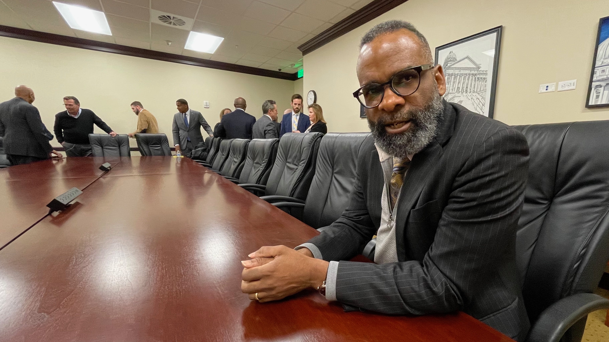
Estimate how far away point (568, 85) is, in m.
1.968
